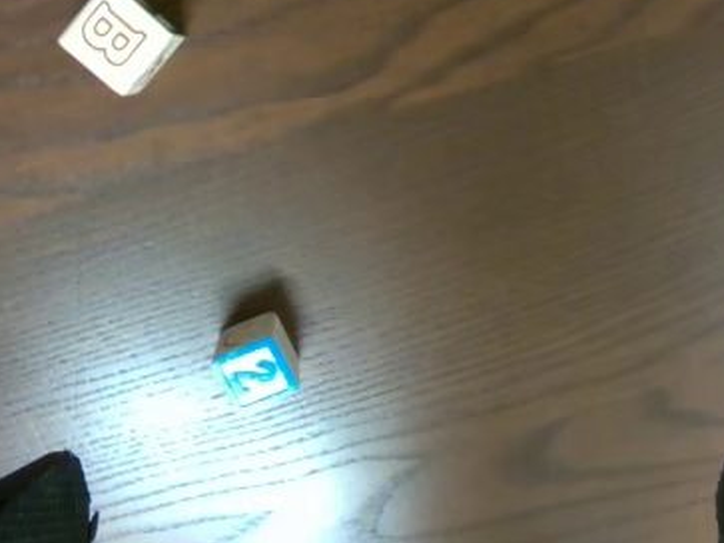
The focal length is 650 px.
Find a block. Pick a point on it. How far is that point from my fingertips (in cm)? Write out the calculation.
Where the fingertips would meet: at (391, 500), depth ≈ 9.5 cm
Block: at (116, 36), depth ≈ 23.6 cm
Ahead = object depth − fingertip depth = 23.6 − 9.5 = 14.1 cm
Right of the fingertips ≈ -10.1 cm
Down from the fingertips ≈ -11.8 cm
Straight-line distance = √(ahead² + right² + down²) = √(14.1² + (-10.1)² + (-11.8)²) = 21.0 cm
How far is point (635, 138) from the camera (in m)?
0.307
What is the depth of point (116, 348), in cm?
30.1
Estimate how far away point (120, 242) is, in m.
0.287
